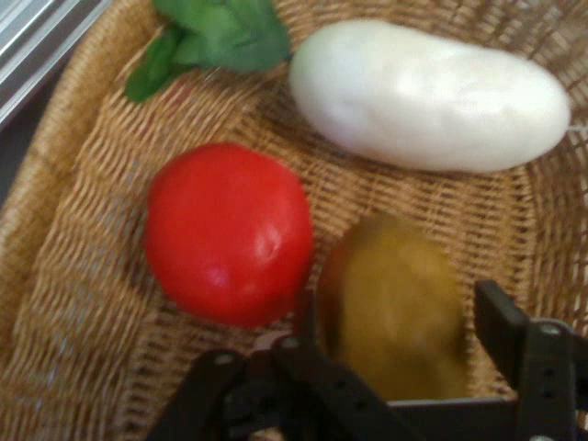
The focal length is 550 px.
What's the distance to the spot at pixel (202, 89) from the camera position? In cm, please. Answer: I'd estimate 29.4 cm.
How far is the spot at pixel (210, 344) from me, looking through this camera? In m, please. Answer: About 0.258 m.
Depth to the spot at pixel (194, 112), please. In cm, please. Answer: Its depth is about 29.1 cm.
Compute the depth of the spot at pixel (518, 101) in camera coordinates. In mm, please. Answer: 244 mm, roughly.
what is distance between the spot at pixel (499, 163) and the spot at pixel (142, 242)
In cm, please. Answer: roughly 17.3 cm
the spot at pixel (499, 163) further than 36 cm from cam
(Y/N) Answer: N
